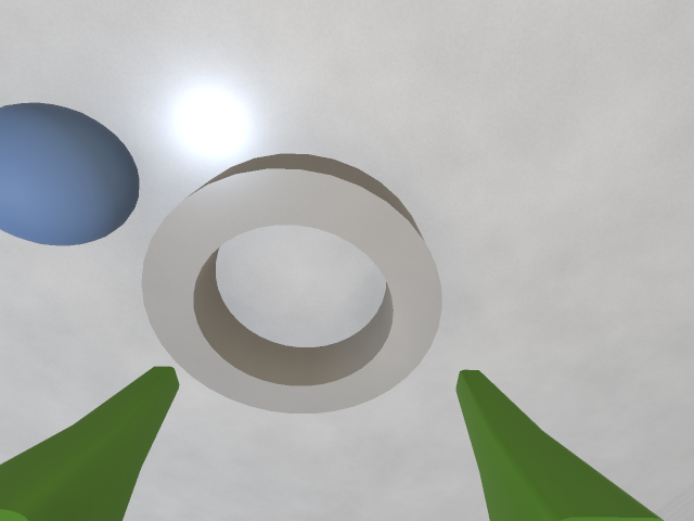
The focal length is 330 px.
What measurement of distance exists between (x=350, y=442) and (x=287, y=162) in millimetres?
173

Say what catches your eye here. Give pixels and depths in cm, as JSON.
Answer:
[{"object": "ball", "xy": [62, 176], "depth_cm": 8.9}]

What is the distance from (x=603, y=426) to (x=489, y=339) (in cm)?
10.5

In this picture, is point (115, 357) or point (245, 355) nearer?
point (245, 355)

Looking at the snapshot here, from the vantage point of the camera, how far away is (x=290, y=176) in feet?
0.336

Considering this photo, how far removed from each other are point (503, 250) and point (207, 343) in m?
0.129

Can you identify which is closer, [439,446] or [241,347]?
[241,347]

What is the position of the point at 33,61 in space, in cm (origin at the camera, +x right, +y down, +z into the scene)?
(-10.2, -6.5, 10.8)

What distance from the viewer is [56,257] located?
14.3 centimetres

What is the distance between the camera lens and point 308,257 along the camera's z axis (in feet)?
0.469

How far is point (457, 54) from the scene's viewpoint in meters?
0.108

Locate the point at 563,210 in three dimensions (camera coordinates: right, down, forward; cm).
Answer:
(8.7, -2.0, 13.3)

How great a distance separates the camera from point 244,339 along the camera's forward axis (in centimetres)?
15.5

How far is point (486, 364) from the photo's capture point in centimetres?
17.3

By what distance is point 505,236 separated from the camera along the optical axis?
138 mm

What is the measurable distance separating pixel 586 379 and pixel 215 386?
18.9cm

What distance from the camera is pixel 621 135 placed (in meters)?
0.120

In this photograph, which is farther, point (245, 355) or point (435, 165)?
point (245, 355)
